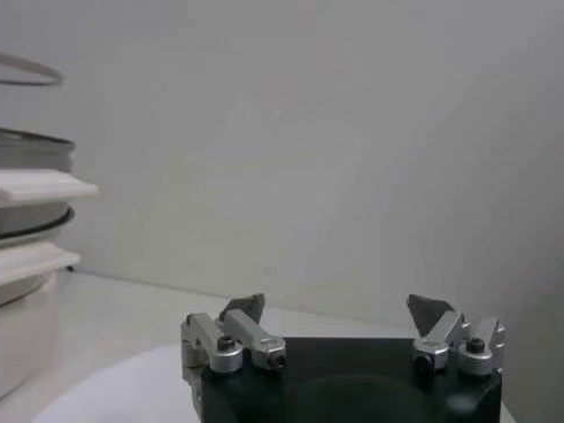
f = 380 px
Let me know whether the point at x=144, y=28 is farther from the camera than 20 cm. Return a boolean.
True
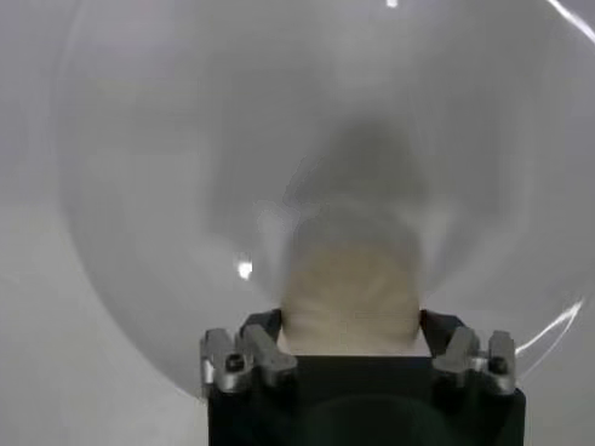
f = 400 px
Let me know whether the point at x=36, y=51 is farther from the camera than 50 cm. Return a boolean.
False
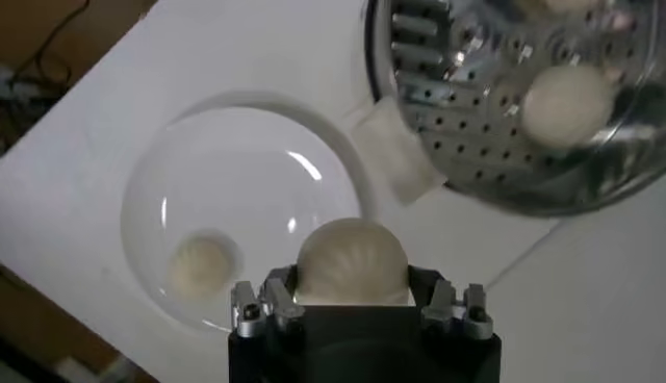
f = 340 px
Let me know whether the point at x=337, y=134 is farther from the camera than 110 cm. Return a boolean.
False
